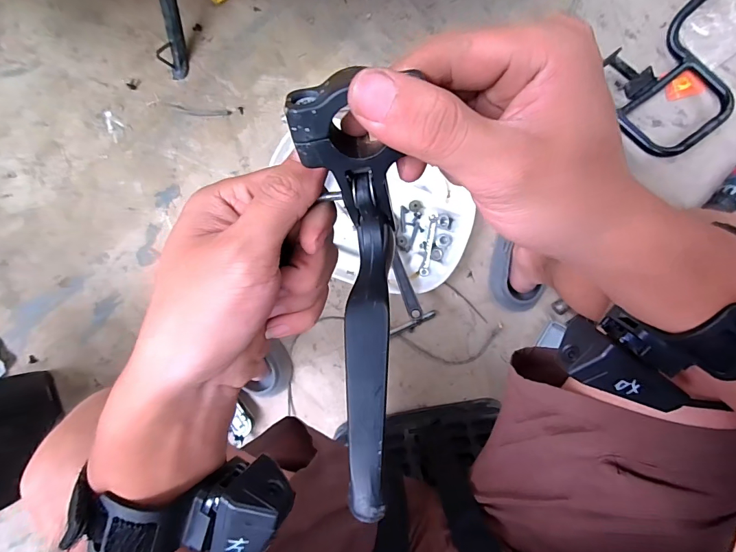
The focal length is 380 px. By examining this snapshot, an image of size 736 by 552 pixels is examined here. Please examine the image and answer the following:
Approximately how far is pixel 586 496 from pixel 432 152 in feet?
0.972

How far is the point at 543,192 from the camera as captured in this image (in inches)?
5.26

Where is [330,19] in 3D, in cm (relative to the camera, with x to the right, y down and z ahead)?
(-6.9, -47.2, 70.6)

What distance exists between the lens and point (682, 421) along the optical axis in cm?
25.0

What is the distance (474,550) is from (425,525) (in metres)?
0.063

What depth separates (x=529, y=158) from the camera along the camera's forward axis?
128 mm

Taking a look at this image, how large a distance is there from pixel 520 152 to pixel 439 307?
1.868 feet

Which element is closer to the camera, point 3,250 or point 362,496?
point 362,496

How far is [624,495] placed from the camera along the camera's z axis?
0.878ft

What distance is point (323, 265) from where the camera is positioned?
182 mm

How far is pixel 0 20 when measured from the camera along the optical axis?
717 millimetres

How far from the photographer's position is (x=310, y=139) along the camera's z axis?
0.138 meters

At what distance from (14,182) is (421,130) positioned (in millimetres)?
884

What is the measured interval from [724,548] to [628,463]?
0.095 m

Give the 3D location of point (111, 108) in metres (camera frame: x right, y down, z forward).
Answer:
(-0.474, -0.309, 0.710)

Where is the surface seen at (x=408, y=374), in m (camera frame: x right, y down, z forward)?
(0.071, 0.174, 0.679)

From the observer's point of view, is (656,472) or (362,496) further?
(656,472)

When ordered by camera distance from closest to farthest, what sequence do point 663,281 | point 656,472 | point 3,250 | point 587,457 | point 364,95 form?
1. point 364,95
2. point 663,281
3. point 656,472
4. point 587,457
5. point 3,250

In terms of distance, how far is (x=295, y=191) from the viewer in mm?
157

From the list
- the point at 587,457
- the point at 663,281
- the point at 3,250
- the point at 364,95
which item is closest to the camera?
the point at 364,95

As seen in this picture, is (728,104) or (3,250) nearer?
(728,104)

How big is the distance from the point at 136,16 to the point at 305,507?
869 mm

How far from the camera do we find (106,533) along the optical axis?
17.6cm
